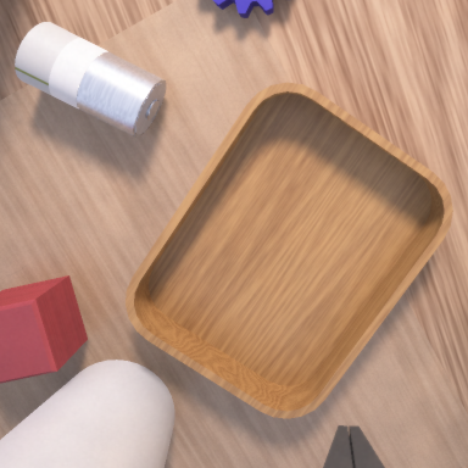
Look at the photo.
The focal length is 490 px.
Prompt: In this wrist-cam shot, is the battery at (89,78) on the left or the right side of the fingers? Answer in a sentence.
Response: In the photo, the battery at (89,78) is found to the left of the gripper.

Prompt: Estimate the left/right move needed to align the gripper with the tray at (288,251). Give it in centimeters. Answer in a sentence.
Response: Taken left-right from the claw, the tray at (288,251) is located 2.3 cm left.

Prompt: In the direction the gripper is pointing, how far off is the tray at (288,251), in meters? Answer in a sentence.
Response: For the fingertips to be even with the tray at (288,251), the arm must advance 0.068 m.

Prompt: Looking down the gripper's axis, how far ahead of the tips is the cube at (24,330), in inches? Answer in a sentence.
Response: In the pointing direction, the distance still to close between the jaws and the cube at (24,330) is 1.5 in.

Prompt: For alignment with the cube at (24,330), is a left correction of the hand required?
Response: Yes.

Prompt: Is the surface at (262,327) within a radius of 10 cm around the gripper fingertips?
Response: Yes.

